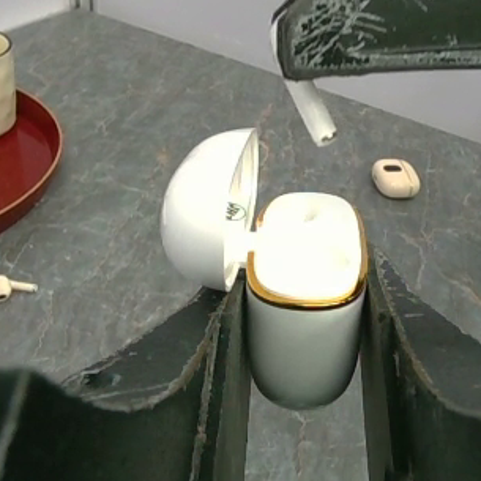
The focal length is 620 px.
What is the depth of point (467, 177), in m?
0.70
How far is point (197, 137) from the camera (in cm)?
67.0
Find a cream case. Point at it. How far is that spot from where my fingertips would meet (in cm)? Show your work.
Where the fingertips would meet: at (309, 263), depth ≈ 14.9 cm
Cream case: at (302, 257), depth ≈ 11.5 cm
Forward = object depth - fingertip depth = 11.5 - 14.9 = -3.4 cm
Right of the fingertips ≈ -0.1 cm
Down from the fingertips ≈ -0.5 cm
Straight-line distance = √(forward² + right² + down²) = √((-3.4)² + (-0.1)² + (-0.5)²) = 3.4 cm
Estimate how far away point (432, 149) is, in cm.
74.0
